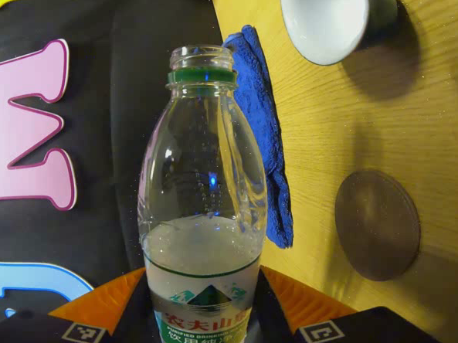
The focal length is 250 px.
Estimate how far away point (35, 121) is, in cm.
36.3
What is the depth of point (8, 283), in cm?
32.6
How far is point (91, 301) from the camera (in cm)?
9.6
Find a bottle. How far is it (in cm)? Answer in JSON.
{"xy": [200, 191], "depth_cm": 9.5}
